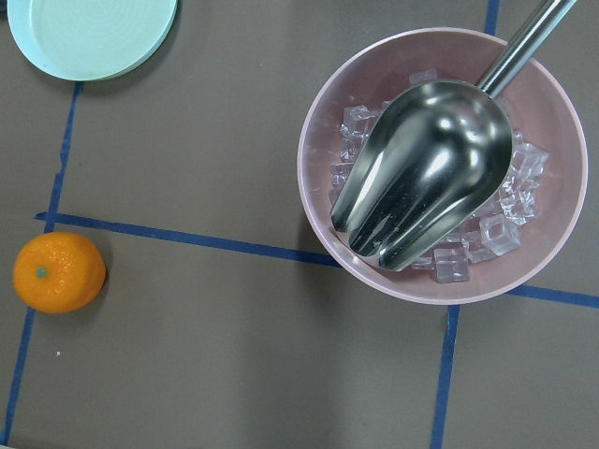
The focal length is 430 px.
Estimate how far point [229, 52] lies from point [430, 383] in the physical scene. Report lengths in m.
From point [430, 383] to point [229, 52] it is 0.369 m.

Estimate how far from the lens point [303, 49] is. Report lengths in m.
Seen from the camera, point [303, 49] lies at a depth of 0.428 m.

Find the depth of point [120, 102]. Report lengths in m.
Seen from the camera, point [120, 102] lies at a depth of 0.446 m.

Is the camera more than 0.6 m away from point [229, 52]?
no

